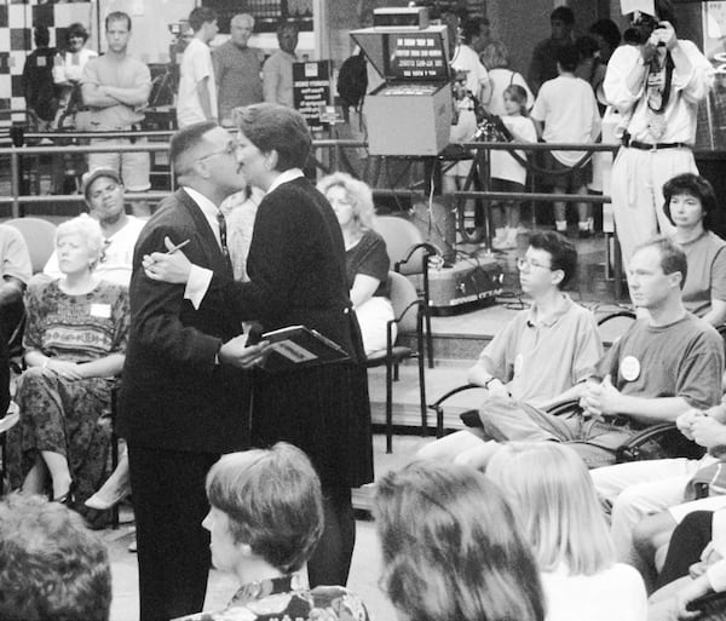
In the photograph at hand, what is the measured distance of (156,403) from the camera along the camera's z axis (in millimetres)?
6895

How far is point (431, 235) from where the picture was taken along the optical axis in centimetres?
1362

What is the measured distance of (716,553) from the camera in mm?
6218

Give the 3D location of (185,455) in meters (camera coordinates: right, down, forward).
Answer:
(-0.49, 0.40, 6.95)

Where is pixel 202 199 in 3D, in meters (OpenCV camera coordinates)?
(-0.44, -0.31, 6.94)

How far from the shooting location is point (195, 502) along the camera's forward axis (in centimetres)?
692

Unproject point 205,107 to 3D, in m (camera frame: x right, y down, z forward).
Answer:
(-1.04, -1.34, 16.68)

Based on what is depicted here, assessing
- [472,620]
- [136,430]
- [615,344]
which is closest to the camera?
[472,620]

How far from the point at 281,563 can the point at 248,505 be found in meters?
0.13

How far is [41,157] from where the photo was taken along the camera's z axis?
1616cm

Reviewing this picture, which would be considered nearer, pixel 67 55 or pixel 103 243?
pixel 103 243

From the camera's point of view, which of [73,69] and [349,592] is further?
[73,69]

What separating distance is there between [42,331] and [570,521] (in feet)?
17.4

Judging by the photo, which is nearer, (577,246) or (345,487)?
(345,487)

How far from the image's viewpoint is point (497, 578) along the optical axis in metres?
4.40

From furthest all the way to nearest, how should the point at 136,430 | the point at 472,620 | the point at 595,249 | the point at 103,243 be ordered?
the point at 595,249
the point at 103,243
the point at 136,430
the point at 472,620

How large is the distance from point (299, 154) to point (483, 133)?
927 cm

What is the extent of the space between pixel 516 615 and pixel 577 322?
4.75 metres

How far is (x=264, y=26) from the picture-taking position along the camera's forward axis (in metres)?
16.9

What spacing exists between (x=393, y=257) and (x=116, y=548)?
11.0ft

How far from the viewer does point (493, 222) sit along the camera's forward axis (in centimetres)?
1652

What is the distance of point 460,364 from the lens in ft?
40.9

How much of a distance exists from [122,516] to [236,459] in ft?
16.6
